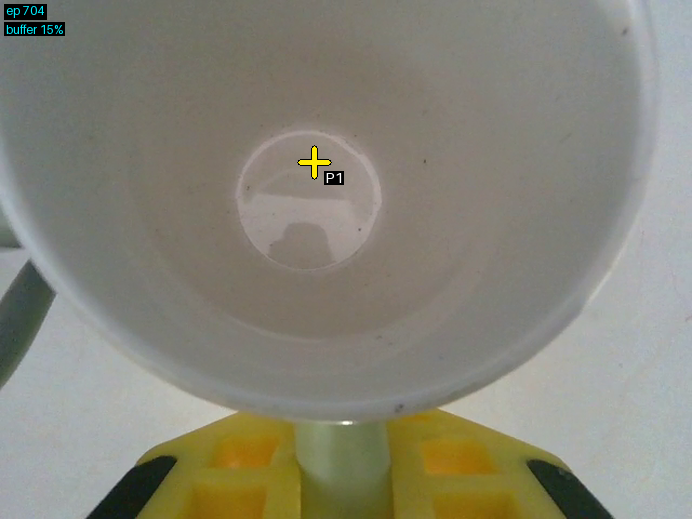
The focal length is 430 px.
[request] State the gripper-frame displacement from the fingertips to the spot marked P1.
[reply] left: 1.2 cm; up: 3.6 cm; forward: 7.6 cm
